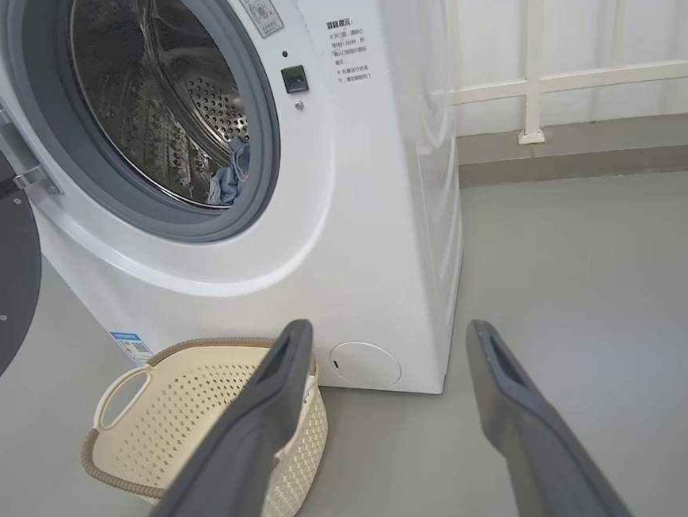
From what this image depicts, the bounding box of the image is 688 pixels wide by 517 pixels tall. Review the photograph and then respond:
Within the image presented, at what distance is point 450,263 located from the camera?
23.60 inches

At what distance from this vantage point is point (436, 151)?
0.50 meters

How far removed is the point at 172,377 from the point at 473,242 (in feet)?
2.15

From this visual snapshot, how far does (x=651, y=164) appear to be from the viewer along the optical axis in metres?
0.88

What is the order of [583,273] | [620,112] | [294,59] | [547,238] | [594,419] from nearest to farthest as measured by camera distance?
[294,59] → [594,419] → [583,273] → [547,238] → [620,112]

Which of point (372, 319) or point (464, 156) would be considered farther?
point (464, 156)

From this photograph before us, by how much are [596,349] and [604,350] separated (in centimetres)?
1.0

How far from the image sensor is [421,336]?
18.88 inches

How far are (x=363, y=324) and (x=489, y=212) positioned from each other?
607mm

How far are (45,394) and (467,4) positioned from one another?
128.4 centimetres

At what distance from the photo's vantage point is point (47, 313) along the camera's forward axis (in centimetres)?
110.1

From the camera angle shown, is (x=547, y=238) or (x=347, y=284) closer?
(x=347, y=284)

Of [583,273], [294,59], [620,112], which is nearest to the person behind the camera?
[294,59]

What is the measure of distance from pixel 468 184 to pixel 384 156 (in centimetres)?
74.8

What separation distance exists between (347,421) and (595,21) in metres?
1.06

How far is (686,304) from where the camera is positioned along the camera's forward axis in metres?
0.56

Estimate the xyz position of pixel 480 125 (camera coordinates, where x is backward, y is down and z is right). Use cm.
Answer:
(-108.2, -37.9, 39.6)

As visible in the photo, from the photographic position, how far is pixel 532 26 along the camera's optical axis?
89.6 centimetres

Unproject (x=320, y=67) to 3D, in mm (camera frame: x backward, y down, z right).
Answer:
(-350, -170, -20)

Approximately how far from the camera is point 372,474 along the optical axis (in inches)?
18.91

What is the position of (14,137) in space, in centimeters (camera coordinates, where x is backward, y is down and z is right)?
(-49.3, -14.7, -40.0)

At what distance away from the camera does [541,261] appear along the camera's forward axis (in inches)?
29.41
